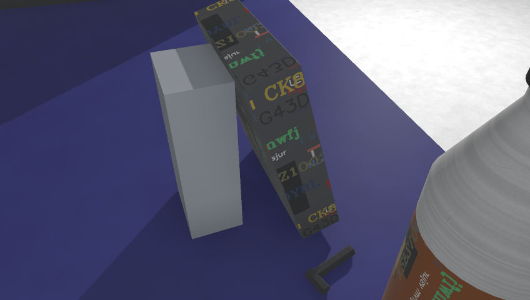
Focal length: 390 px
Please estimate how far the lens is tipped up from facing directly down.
50°

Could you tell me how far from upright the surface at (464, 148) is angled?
25°

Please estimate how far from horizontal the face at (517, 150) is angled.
65°

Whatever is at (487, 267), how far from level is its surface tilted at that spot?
90°

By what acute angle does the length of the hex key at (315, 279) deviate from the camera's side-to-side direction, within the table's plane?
36°

